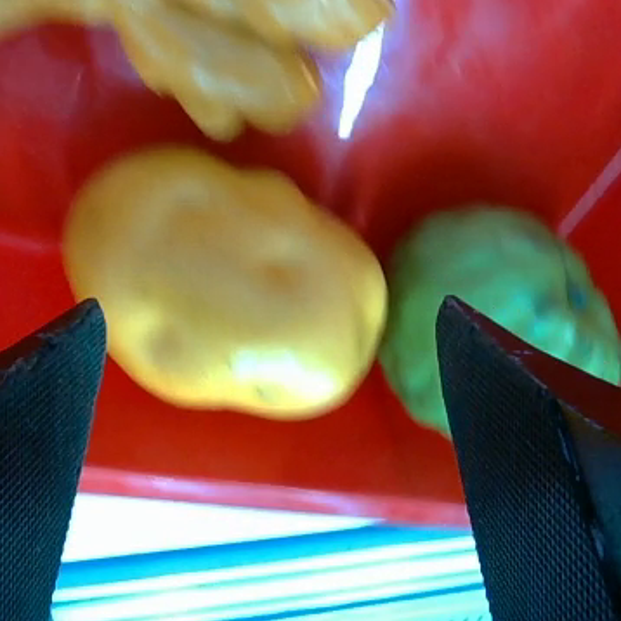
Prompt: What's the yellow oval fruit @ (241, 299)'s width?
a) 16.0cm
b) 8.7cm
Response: b

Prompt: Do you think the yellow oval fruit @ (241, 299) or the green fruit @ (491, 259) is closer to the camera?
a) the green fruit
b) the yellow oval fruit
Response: b

